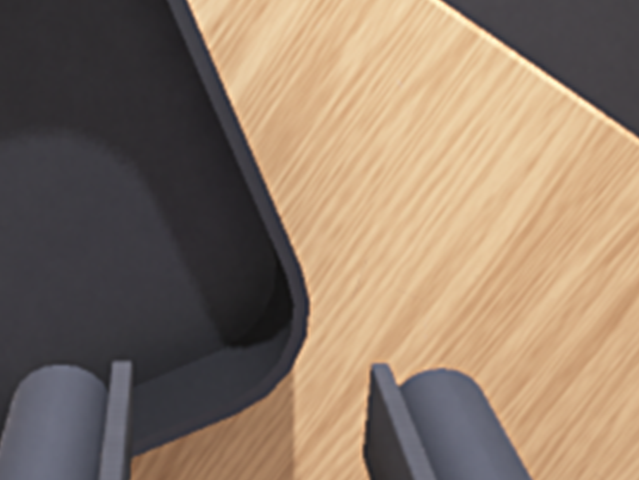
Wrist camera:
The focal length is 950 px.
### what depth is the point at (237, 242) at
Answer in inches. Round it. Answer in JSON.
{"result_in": 13}

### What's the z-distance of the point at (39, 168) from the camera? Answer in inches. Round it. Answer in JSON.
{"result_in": 12}

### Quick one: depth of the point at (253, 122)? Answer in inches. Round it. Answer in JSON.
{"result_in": 13}

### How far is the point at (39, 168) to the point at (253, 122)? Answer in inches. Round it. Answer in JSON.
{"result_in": 3}

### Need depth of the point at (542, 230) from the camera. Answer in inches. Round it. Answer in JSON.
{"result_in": 14}

